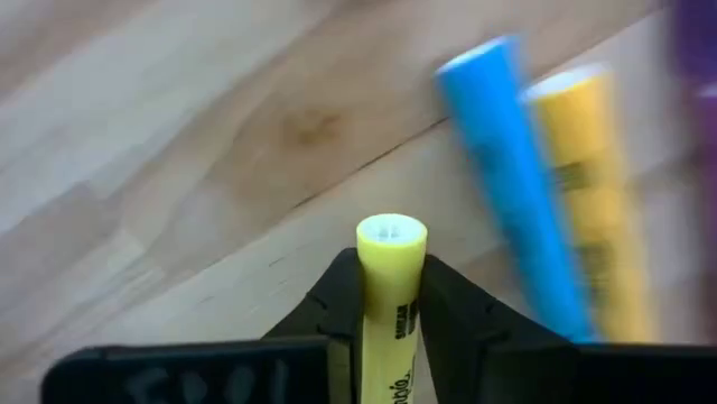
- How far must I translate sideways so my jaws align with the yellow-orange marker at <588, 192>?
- 5.3 cm right
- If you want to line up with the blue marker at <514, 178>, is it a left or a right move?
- right
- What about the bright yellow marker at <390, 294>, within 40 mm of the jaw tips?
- yes
